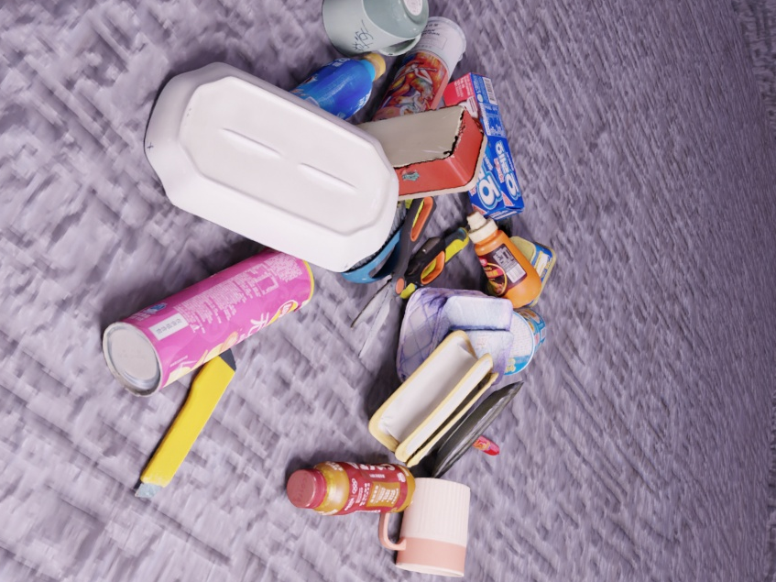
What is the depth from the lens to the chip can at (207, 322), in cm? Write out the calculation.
Edges: (110, 369), (311, 269)
Actual size parallel to the image plane: about 20.9 cm
Size in the image = sqrt((311 - 110)^2 + (369 - 269)^2) = 225 px
Focal length: about 840 px
Depth = focal length * actual size / size in the image = 840 * 20.9 / 225 = 78.0 cm
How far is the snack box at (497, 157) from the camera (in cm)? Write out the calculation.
Edges: (464, 75), (503, 219)
Actual size parallel to the image plane: about 21.5 cm
Size in the image = sqrt((503 - 464)^2 + (219 - 75)^2) = 149 px
Depth = focal length * actual size / size in the image = 840 * 21.5 / 149 = 121.2 cm
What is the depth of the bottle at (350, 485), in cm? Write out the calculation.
Edges: (287, 488), (414, 488)
Actual size parallel to the image plane: about 14.2 cm
Size in the image = 414 - 287 = 127 px
Depth = focal length * actual size / size in the image = 840 * 14.2 / 127 = 93.9 cm
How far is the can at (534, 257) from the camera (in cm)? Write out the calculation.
Edges: (529, 240), (504, 297)
Actual size parallel to the image plane: about 9.5 cm
Size in the image = sqrt((529 - 504)^2 + (297 - 240)^2) = 62 px
Depth = focal length * actual size / size in the image = 840 * 9.5 / 62 = 128.7 cm
